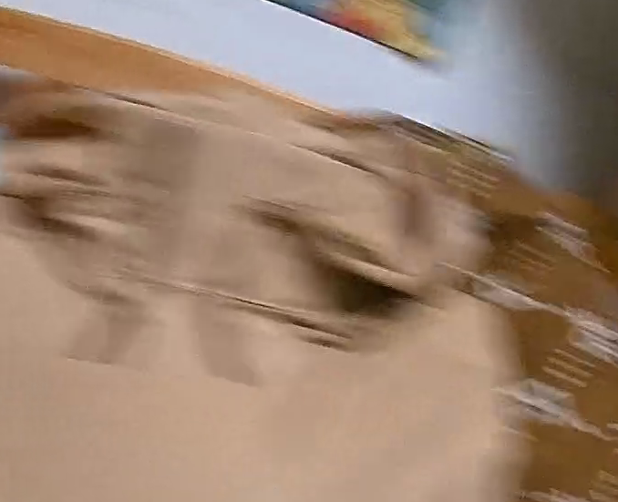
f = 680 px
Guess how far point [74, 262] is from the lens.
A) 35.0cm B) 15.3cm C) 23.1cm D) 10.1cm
A) 35.0cm
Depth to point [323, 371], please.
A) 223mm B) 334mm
B) 334mm
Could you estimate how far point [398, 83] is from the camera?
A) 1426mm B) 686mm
B) 686mm
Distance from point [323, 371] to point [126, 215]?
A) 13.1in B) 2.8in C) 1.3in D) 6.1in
D) 6.1in
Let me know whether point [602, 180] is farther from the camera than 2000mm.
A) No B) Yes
A) No
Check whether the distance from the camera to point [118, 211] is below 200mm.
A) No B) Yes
A) No
